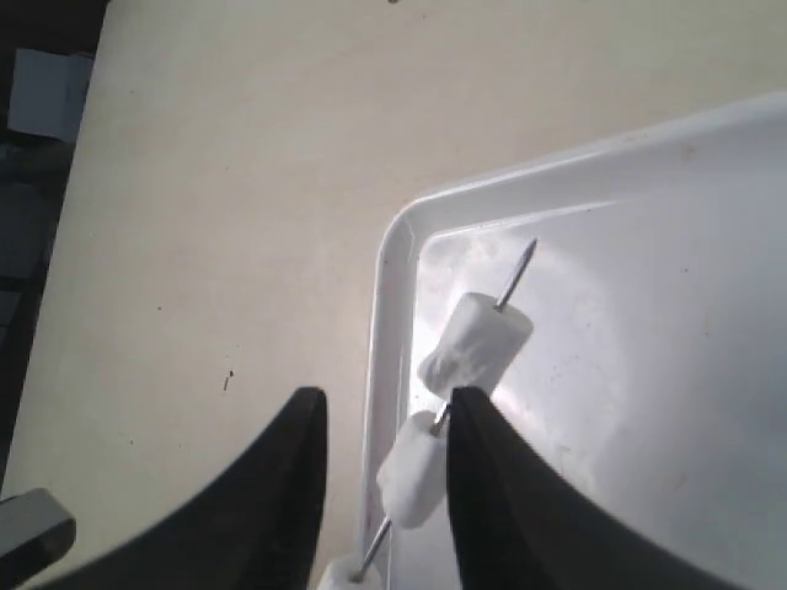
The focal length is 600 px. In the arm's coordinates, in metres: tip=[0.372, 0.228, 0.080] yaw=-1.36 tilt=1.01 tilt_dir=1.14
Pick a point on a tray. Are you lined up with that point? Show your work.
Tray: pixel (646, 381)
Spot straight below the gripper: (635, 418)
Error right in the image ≈ 0.004 m
Error up in the image ≈ 0.010 m
Image right, in the arm's axes = (cos(yaw), sin(yaw)) = (cos(-1.36), sin(-1.36)) = (0.209, -0.978)
Image up, in the arm's axes = (-sin(yaw), cos(yaw)) = (0.978, 0.209)
Move = error right × image right + error up × image up = 0.004 × (0.209, -0.978) + 0.010 × (0.978, 0.209) = (0.011, -0.002) m
New position = tip + move = (0.372, 0.228) + (0.011, -0.002) = (0.383, 0.226) m
Distance to move = √(0.011² + (-0.002)²) = 0.011 m
Lined up (within 0.02 m)? 0.011 < 0.02, so yes
